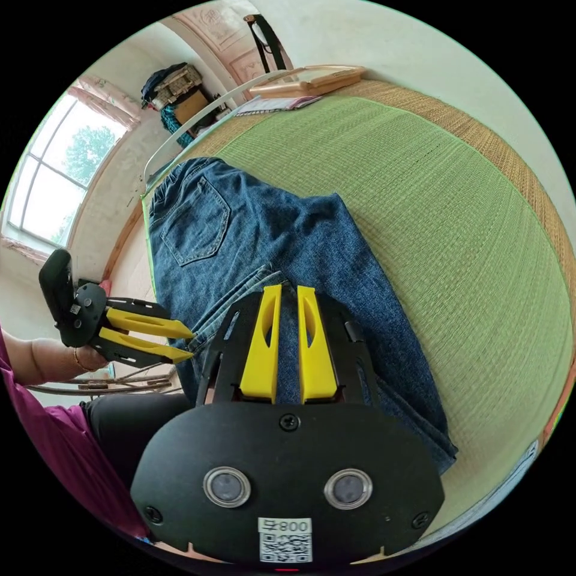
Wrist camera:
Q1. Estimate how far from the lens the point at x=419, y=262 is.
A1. about 17.6 cm

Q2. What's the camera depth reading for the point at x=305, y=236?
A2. about 22.2 cm

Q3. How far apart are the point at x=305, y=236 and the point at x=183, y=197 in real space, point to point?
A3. about 33.9 cm

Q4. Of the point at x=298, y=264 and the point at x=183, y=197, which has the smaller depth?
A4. the point at x=298, y=264

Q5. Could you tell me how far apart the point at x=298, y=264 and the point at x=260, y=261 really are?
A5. about 5.6 cm

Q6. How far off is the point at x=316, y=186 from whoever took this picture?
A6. about 24.9 cm

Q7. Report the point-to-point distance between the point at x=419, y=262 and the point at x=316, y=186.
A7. about 19.6 cm

